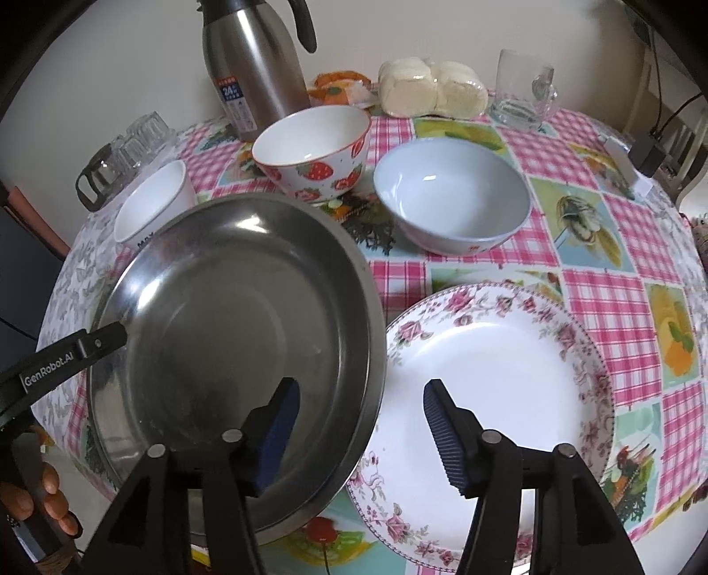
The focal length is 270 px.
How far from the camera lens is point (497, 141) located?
10.09 inches

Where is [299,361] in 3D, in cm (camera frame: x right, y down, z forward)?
(-3.5, 2.9, 15.6)

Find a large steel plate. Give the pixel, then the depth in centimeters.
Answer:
(230, 319), 17.3 centimeters

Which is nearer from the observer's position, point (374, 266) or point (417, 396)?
point (417, 396)

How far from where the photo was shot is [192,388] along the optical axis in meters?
0.16

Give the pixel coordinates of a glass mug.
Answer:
[525, 89]

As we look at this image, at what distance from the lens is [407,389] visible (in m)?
0.16

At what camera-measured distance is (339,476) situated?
102mm

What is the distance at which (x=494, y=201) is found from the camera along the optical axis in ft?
0.61

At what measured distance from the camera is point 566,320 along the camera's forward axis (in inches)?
5.59

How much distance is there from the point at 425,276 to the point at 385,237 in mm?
48

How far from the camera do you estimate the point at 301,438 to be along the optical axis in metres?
0.14

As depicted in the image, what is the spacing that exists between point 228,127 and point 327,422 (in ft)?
1.67

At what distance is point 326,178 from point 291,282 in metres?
0.10

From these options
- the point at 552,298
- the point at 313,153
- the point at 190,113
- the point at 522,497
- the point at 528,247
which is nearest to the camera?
the point at 522,497

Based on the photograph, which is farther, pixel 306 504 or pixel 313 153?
pixel 313 153

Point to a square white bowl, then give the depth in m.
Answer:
[151,208], 0.251 m

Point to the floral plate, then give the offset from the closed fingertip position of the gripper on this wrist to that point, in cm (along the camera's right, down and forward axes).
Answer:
(500, 363), offset (9.1, -0.3, 2.8)

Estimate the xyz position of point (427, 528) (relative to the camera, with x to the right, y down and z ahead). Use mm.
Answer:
(40, 128, 119)

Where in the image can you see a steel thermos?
(257,67)

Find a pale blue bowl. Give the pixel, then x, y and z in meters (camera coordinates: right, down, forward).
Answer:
(452, 195), at (0.077, -0.097, 0.202)

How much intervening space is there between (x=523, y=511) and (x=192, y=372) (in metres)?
0.24

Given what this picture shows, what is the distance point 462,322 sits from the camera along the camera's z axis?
0.17 m
